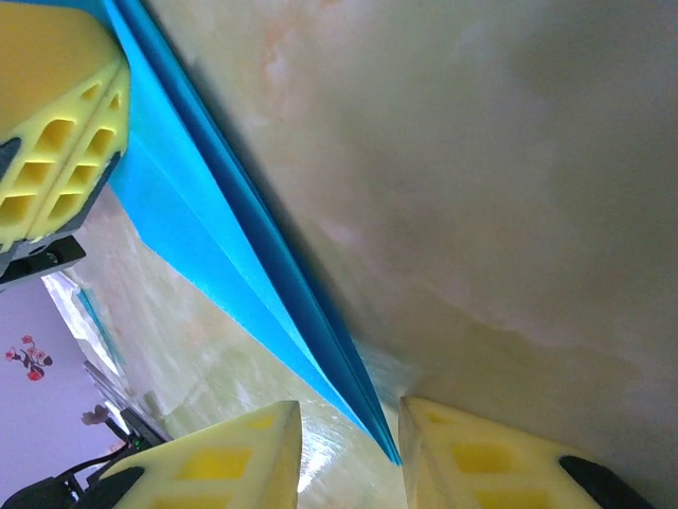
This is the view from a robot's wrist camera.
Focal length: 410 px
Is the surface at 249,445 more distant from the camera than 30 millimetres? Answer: Yes.
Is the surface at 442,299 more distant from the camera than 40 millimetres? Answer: Yes.
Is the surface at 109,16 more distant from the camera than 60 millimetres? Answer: Yes.
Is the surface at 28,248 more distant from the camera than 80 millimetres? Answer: Yes.
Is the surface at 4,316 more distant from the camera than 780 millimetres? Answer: No.
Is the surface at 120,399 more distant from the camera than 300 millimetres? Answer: Yes.
